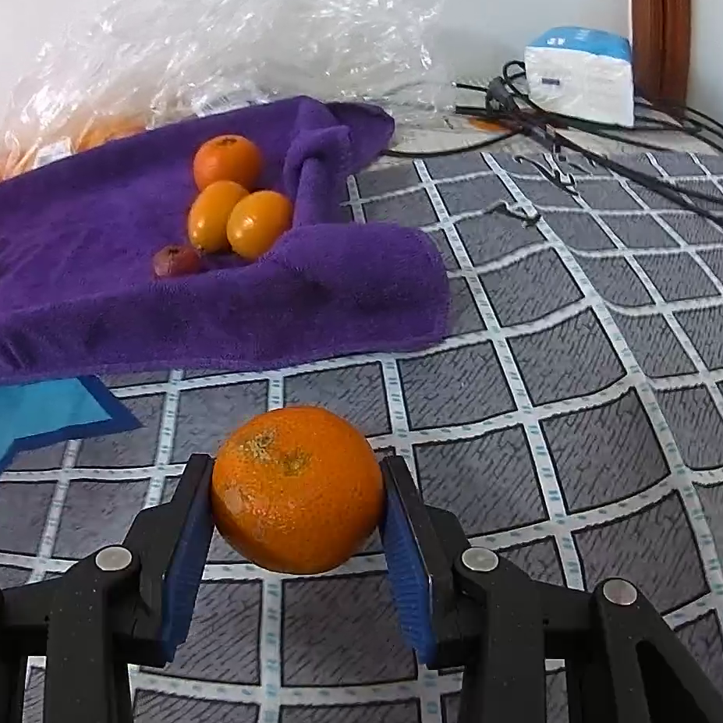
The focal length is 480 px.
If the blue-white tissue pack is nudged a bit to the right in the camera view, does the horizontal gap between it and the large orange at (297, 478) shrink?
no
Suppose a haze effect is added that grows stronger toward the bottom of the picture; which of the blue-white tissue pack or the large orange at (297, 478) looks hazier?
the large orange
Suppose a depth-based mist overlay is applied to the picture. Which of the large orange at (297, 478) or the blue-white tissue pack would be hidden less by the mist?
the large orange
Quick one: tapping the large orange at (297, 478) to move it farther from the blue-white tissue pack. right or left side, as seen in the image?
right
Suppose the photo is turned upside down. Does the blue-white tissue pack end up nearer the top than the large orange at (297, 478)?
no
